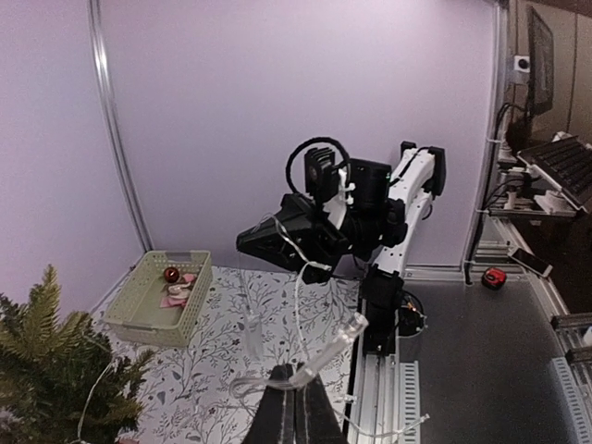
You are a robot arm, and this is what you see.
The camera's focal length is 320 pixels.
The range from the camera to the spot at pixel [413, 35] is 0.572m.
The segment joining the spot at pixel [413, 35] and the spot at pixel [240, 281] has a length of 0.758m.
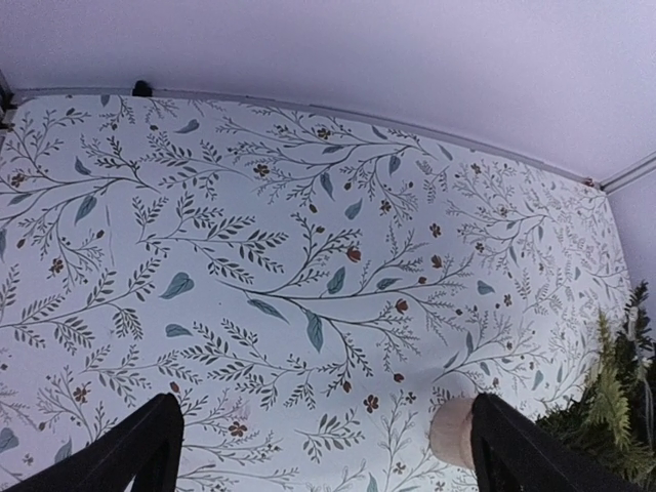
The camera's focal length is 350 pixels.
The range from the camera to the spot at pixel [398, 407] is 0.318m.
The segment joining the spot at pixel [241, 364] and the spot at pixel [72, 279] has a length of 0.170m.
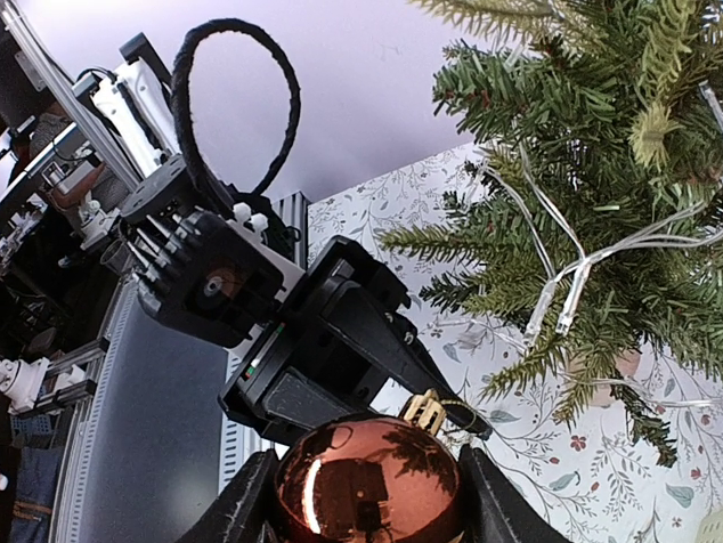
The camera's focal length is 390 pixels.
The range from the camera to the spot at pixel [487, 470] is 0.077m.
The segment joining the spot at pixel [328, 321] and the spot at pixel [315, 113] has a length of 0.633m.
